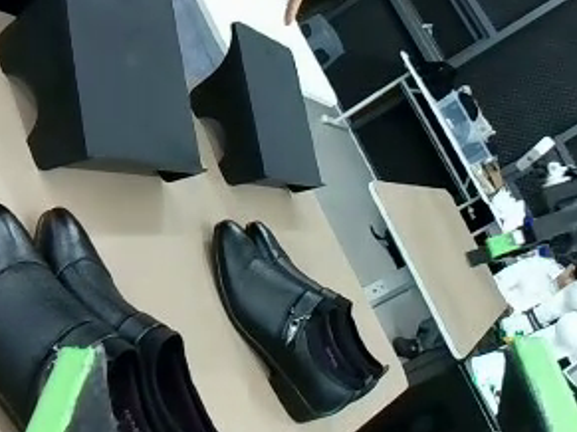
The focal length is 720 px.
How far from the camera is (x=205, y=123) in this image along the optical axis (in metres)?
1.06

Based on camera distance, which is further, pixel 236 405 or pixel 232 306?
pixel 232 306

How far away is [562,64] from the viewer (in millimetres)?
4288

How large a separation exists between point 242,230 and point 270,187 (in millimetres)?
256

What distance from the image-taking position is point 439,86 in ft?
15.36

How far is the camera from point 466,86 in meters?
4.63

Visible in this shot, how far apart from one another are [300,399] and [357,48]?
4455 mm

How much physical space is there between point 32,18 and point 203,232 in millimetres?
342

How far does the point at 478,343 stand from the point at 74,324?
2.09m

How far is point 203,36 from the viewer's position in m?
1.36

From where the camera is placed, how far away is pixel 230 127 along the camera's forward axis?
3.381 ft

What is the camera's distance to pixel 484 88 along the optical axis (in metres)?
4.57

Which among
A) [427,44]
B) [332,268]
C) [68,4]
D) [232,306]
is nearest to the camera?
[68,4]

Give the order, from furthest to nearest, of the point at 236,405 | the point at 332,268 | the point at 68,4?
the point at 332,268 > the point at 236,405 > the point at 68,4

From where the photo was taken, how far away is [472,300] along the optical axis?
2.44 metres

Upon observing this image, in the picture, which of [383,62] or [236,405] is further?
[383,62]

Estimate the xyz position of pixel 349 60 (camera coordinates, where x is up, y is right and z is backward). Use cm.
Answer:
(111.4, 43.9, -506.5)

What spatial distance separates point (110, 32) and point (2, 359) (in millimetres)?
387

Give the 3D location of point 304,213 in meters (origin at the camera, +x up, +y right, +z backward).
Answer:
(0.005, 0.027, -1.226)

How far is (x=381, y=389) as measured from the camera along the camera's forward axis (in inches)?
44.10

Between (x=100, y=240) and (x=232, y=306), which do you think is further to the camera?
(x=232, y=306)

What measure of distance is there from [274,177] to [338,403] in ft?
1.14

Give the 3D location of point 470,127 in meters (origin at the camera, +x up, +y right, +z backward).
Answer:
(0.528, 1.107, -4.249)
